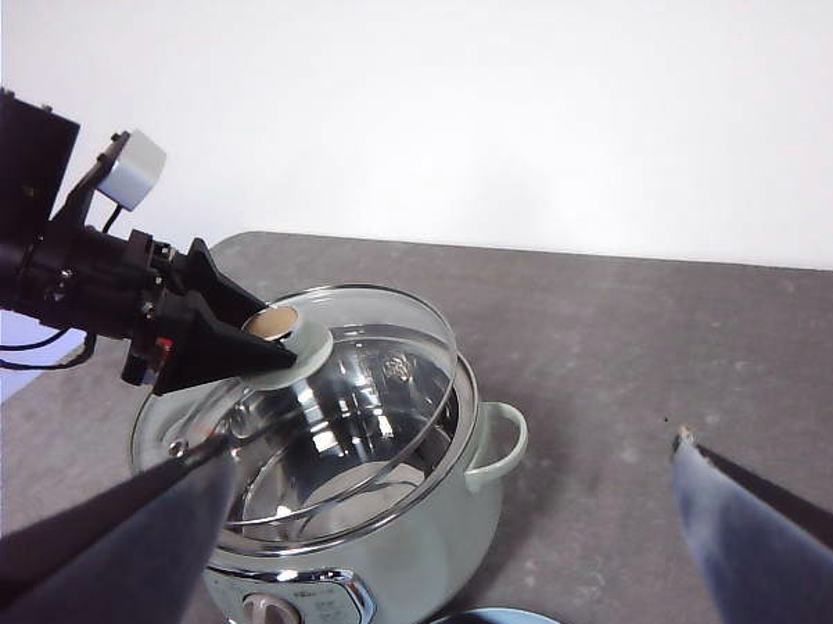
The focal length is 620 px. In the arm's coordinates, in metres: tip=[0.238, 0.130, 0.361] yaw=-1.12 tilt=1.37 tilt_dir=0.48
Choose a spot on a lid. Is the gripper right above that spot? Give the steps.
Lid: at (362, 402)
Going straight down, the gripper lands: below the picture
Error right in the picture ≈ -0.113 m
Error up in the picture ≈ 0.338 m
Picture right, in the arm's axes = (cos(yaw), sin(yaw)) = (cos(-1.12), sin(-1.12)) = (0.436, -0.900)
Picture up, in the arm's axes = (-sin(yaw), cos(yaw)) = (0.900, 0.436)
Move = error right × picture right + error up × picture up = -0.113 × (0.436, -0.900) + 0.338 × (0.900, 0.436) = (0.255, 0.249) m
Target = tip + move = (0.238, 0.130) + (0.255, 0.249) = (0.493, 0.379) m
Length of the move = √(0.255² + 0.249²) = 0.356 m
Lined up (within 0.02 m)? 0.356 ≥ 0.02, so no
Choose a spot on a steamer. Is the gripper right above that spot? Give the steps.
Steamer: at (417, 542)
Going straight down, the gripper lands: below the picture
Error right in the picture ≈ -0.052 m
Error up in the picture ≈ 0.170 m
Picture right, in the arm's axes = (cos(yaw), sin(yaw)) = (cos(-1.12), sin(-1.12)) = (0.436, -0.900)
Picture up, in the arm's axes = (-sin(yaw), cos(yaw)) = (0.900, 0.436)
Move = error right × picture right + error up × picture up = -0.052 × (0.436, -0.900) + 0.170 × (0.900, 0.436) = (0.130, 0.121) m
Target = tip + move = (0.238, 0.130) + (0.130, 0.121) = (0.368, 0.251) m
Length of the move = √(0.130² + 0.121²) = 0.178 m
Lined up (within 0.02 m)? 0.178 ≥ 0.02, so no
